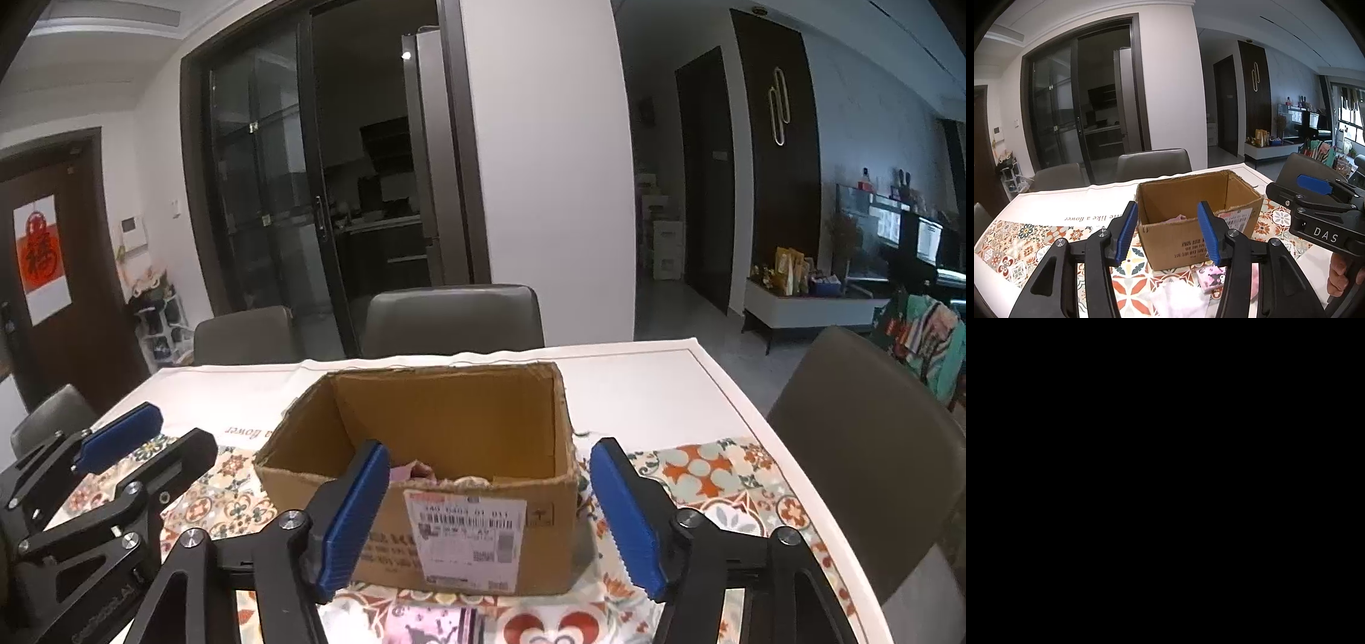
How far off is the pink printed pouch at (1212, 276) from the open cardboard box at (1194, 235)? Use a full sentence. The 3D distance between the open cardboard box at (1194, 235) and the pink printed pouch at (1212, 276) comes to 0.102 meters.
Tell me which of the pink printed pouch at (1212, 276) and point (1153, 186) sits nearer to the lens. Use a full sentence. Between the pink printed pouch at (1212, 276) and point (1153, 186), the lens is nearest to the pink printed pouch at (1212, 276).
Give the depth of point (1229, 167) relative to the camera. Use a full sentence. From the lens, point (1229, 167) is about 0.721 meters away.
Which is nearer to us in this shot, point (1075, 186) or the open cardboard box at (1194, 235)? Use a full sentence. Between the open cardboard box at (1194, 235) and point (1075, 186), the nearer to the camera turns out to be the open cardboard box at (1194, 235).
What is the distance between point (1075, 186) and point (1104, 87), measured point to point? Use a full sentence. distance from point (1075, 186) to point (1104, 87) is roughly 3.095 meters
Of point (1104, 87) and point (1079, 196), which is a longer way from the camera? Use a full sentence. When point (1104, 87) and point (1079, 196) are compared by camera distance, the farther is point (1104, 87).
Quick one: point (1138, 244) or point (1178, 96), which is farther out from the camera? Use a full sentence. Of point (1178, 96) and point (1138, 244), the more remote from the camera is point (1178, 96).
